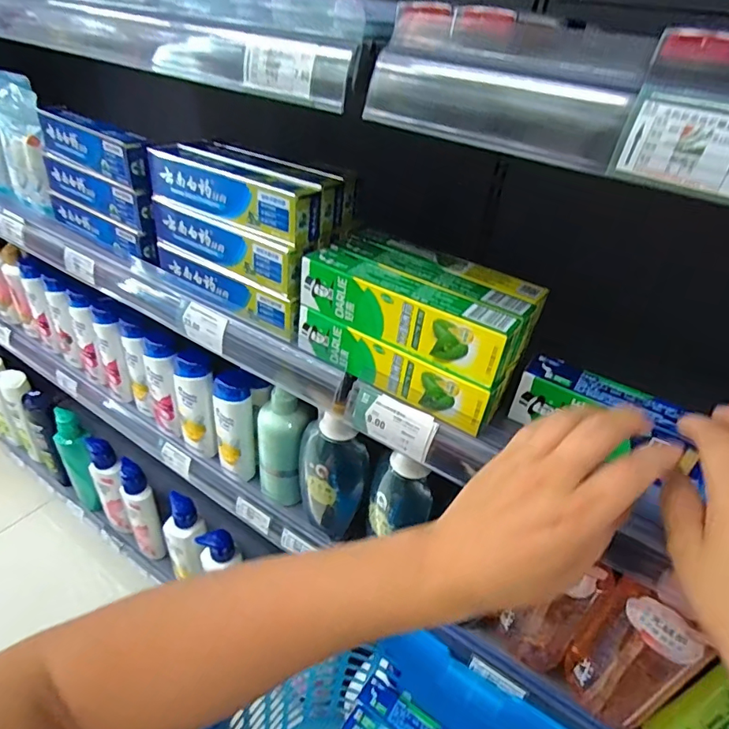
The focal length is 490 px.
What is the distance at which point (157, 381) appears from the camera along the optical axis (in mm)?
666

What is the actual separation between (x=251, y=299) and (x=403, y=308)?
6.36 inches

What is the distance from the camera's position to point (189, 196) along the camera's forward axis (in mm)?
458

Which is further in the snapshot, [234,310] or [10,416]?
[10,416]

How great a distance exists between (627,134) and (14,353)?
1033mm

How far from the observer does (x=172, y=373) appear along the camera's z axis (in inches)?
25.13

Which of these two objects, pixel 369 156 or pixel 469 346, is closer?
pixel 469 346

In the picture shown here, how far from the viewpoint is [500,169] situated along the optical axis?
21.88 inches

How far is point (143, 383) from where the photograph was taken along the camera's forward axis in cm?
71.8

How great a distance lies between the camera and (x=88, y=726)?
0.788ft

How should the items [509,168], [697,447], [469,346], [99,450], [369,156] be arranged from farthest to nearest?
[99,450], [369,156], [509,168], [469,346], [697,447]

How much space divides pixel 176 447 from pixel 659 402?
24.21 inches

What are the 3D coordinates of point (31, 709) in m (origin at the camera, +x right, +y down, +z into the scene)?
(-0.156, 0.162, 0.229)

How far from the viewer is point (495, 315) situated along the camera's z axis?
1.203ft

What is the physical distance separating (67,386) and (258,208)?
0.62 meters

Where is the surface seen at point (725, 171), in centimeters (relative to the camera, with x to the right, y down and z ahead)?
(15.7, -8.4, 21.2)

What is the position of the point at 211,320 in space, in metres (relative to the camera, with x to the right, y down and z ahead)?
(-0.159, -0.045, 0.505)

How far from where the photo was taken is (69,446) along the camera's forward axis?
34.35 inches

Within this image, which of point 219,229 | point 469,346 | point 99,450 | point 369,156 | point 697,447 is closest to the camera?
point 697,447

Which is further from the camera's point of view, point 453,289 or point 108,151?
point 108,151

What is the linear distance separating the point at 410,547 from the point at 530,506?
0.07 metres

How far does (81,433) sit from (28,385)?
0.662ft

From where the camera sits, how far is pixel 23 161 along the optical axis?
57.8 centimetres
